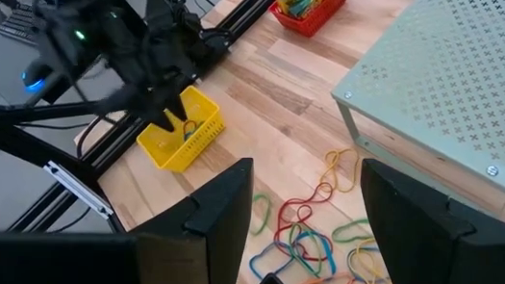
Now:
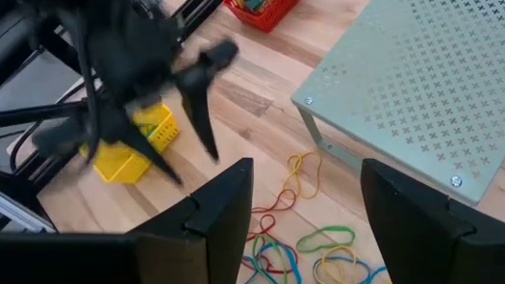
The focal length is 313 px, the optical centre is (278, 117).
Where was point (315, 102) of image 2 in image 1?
[353, 96]
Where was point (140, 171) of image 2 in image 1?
[188, 161]
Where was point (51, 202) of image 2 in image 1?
[110, 186]
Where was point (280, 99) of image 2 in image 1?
[320, 99]
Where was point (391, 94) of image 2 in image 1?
[428, 89]
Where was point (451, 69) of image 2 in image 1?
[490, 66]
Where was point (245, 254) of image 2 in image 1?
[282, 241]
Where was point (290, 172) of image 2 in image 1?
[327, 167]
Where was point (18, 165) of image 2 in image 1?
[84, 152]
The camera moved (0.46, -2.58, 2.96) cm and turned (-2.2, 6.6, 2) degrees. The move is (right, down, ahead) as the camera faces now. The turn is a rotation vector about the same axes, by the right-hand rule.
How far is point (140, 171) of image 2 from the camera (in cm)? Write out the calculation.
Same point in image 1: (188, 161)
Lens distortion: small
With the camera's turn undone = (188, 161) rotated by (2.2, -6.6, -2) degrees = (149, 154)
Shift in y = 154 − 171 = -17 px
Pixels from centre = 154 − 117 = 37 px
Depth = (focal length × move down − pixels from centre × move ahead) ÷ shift = (313 × (-2.58) − 37 × 2.96) ÷ (-17) = (-807.54 − 109.52) ÷ (-17) = -917.06 ÷ (-17) = 53.9 cm
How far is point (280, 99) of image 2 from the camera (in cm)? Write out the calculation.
Same point in image 1: (320, 99)
Lens distortion: small
With the camera's turn undone = (320, 99) rotated by (2.2, -6.6, -2) degrees = (283, 86)
Shift in y = 86 − 99 = -13 px
Pixels from centre = 86 − 117 = -31 px
Depth = (focal length × move down − pixels from centre × move ahead) ÷ shift = (313 × (-2.58) − (-31) × 2.96) ÷ (-13) = (-807.54 − (-91.76)) ÷ (-13) = -715.78 ÷ (-13) = 55.1 cm
